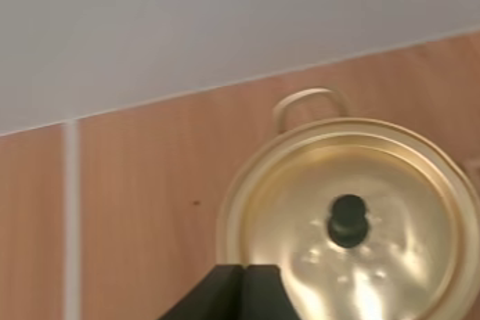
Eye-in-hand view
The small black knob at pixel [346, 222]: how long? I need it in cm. About 3.3 centimetres
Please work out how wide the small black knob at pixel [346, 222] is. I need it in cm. About 2.3 centimetres
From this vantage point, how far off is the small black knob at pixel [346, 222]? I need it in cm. About 32.0 centimetres
